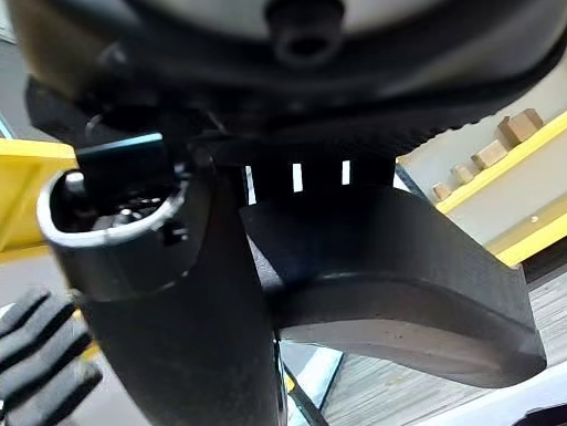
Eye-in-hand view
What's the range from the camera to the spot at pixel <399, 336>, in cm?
9.7 cm

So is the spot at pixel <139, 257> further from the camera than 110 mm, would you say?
no

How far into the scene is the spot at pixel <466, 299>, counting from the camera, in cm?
9.4 cm

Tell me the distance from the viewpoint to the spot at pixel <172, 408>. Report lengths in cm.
7.3 cm

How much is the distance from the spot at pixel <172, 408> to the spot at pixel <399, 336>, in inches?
2.6 in

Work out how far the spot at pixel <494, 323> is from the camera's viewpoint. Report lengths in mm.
97 mm

